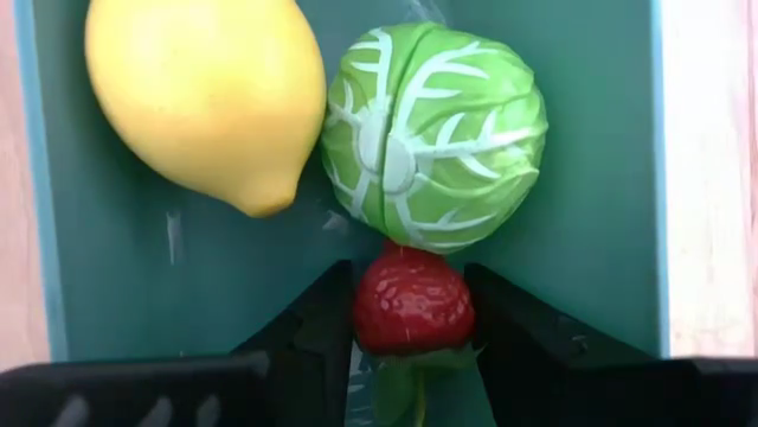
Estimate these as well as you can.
Which of the light-green round fruit at <435, 125> or the red strawberry at <411, 308> survives longer if the picture is cropped upward from its bottom? the light-green round fruit
Suppose the light-green round fruit at <435, 125> stays put and the yellow lemon at <206, 65> is blown away from it. Would the yellow lemon at <206, 65> drift to the right in the photo? no
Suppose a coordinate system puts the red strawberry at <411, 308> at a lower x than the yellow lemon at <206, 65>. Toward which image side, right or left, does x increase? left
